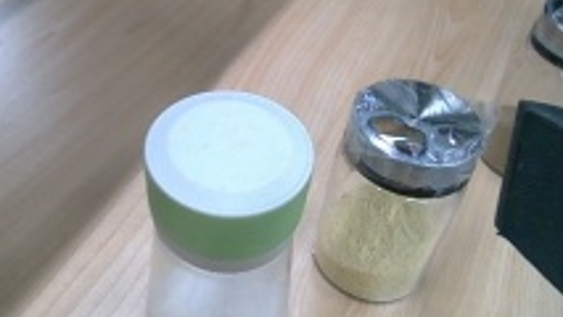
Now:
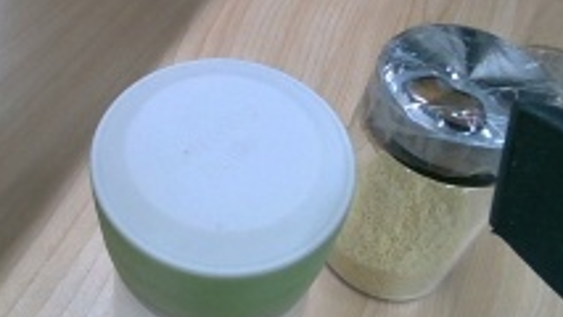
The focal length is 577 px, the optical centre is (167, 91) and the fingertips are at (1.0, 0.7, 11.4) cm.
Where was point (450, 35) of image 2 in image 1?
[407, 87]
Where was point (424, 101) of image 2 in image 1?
[383, 133]
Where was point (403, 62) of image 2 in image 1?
[370, 104]
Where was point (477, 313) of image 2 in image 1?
[441, 316]
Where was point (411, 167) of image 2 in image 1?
[375, 184]
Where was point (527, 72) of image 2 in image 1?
[461, 114]
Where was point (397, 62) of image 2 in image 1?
[365, 104]
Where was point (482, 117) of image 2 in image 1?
[423, 145]
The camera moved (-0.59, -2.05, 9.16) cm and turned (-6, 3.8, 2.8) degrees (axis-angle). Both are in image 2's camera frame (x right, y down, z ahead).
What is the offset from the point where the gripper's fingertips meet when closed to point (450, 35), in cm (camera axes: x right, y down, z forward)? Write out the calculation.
Same point in image 1: (407, 87)
Lens distortion: small
Without the rotation = (407, 87) rotated by (6, -3.8, -2.8) degrees = (363, 17)
Parallax in x = 363 - 450 = -87 px
Pixels from centre = 363 - 167 = 196 px
Depth = (focal length × move right - pixels from centre × move ahead) / parallax = (577 × (-0.59) - 196 × 9.16) / (-87) = (-340.43 - 1795.36) / (-87) = -2135.79 / (-87) = 24.5 cm
Right of the camera = (x - centre x) × depth / focal length = (450 - 167) × 24.5 / 577 = 12.0 cm
Down from the camera = (y - centre y) × depth / focal length = (35 - 91) × 24.5 / 577 = -2.4 cm
Offset = (right, down, depth) - fingertips = (12.0, -2.4, 24.5) - (1.0, 0.7, 11.4) = (11.0, -3.1, 13.1) cm
Would the fingertips close on that exact spot? no
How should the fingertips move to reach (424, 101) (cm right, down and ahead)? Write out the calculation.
Same point in image 1: (383, 133)
Lens distortion: small
Without the rotation = (383, 133) rotated by (6, -3.8, -2.8) degrees = (340, 63)
Parallax in x = 340 - 424 = -84 px
Pixels from centre = 340 - 167 = 173 px
Depth = (focal length × move right - pixels from centre × move ahead) / parallax = (577 × (-0.59) - 173 × 9.16) / (-84) = (-340.43 - 1584.68) / (-84) = -1925.11 / (-84) = 22.9 cm
Right of the camera = (x - centre x) × depth / focal length = (424 - 167) × 22.9 / 577 = 10.2 cm
Down from the camera = (y - centre y) × depth / focal length = (101 - 91) × 22.9 / 577 = 0.4 cm
Offset = (right, down, depth) - fingertips = (10.2, 0.4, 22.9) - (1.0, 0.7, 11.4) = (9.2, -0.3, 11.5) cm
Would the fingertips close on that exact spot? no
